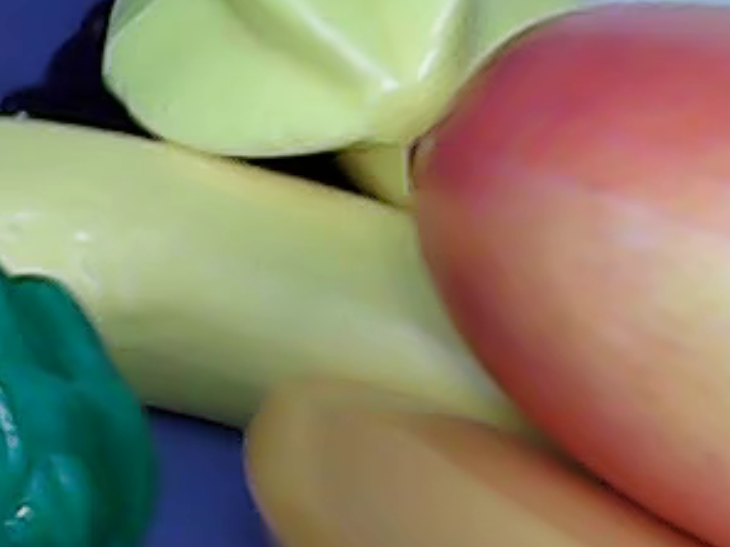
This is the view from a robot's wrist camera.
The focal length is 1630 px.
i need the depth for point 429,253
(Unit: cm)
Its depth is about 17.1cm.

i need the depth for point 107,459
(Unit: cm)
Its depth is about 10.5cm.

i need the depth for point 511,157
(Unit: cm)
Its depth is about 15.6cm.

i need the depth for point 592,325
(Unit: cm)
Its depth is about 14.7cm.

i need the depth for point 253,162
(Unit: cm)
Its depth is about 23.2cm.

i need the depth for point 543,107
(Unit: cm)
Its depth is about 15.7cm.

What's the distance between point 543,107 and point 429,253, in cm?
About 2.2cm apart.

